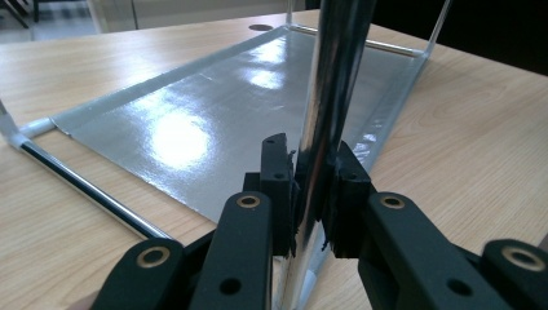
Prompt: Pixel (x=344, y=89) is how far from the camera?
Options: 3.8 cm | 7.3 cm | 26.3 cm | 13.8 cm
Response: 7.3 cm

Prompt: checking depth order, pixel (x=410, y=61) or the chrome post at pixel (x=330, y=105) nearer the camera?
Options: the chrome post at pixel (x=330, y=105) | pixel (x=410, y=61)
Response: the chrome post at pixel (x=330, y=105)

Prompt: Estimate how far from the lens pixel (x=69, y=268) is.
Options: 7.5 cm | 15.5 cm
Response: 15.5 cm

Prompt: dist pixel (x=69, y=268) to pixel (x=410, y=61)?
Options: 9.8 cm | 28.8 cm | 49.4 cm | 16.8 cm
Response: 49.4 cm

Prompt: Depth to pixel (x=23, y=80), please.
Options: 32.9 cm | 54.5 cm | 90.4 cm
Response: 32.9 cm

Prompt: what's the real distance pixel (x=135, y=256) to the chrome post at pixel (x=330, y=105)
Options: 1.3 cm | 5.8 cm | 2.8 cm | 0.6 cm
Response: 5.8 cm

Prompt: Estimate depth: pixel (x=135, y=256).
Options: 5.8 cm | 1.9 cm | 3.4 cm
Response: 5.8 cm

